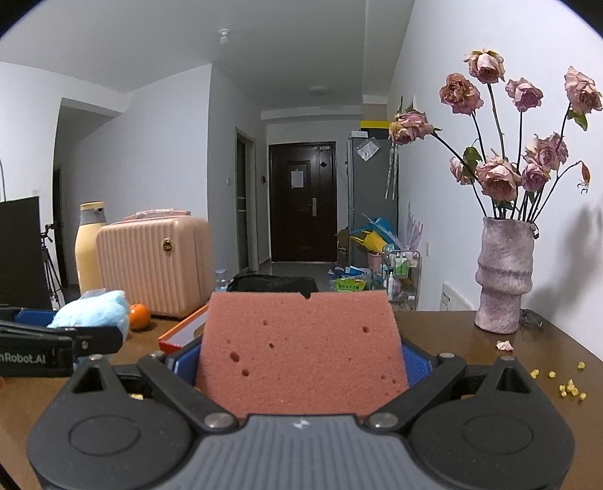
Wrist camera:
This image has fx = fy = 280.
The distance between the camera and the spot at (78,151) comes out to 2.82 m.
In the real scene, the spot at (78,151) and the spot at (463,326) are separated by 4.68 m, point to point.
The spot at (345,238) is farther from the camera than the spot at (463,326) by 3.96 m.
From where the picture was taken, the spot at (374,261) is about 2.71 m away.
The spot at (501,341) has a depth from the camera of 0.45 m.
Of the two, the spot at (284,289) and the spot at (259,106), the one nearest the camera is the spot at (284,289).
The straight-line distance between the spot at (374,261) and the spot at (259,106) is 3.31 m.
